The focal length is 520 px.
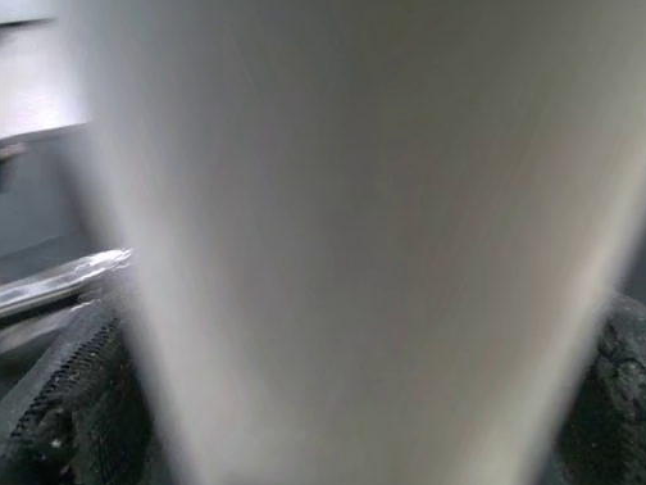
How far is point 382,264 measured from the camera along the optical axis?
46 millimetres

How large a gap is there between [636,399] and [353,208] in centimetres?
4.5

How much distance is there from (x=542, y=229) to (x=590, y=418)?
0.035 metres

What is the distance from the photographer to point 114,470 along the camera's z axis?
0.066 meters

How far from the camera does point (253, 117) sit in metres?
0.040

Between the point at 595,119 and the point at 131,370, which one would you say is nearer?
the point at 595,119

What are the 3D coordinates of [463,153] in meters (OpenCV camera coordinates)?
(0.011, -0.007, 0.041)

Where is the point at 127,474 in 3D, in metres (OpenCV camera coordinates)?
(-0.026, 0.030, 0.067)

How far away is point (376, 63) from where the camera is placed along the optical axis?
0.037 metres

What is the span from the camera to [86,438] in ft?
0.201

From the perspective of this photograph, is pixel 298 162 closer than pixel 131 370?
Yes

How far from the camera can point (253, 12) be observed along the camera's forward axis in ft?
0.118

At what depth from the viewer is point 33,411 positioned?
57 mm

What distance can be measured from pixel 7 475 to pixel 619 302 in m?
0.075

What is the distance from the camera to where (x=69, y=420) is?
5.9 centimetres

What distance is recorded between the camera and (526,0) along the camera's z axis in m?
0.036

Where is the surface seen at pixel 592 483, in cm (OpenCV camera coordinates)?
(3.5, 3.1, 6.9)

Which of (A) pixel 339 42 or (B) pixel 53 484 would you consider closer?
(A) pixel 339 42
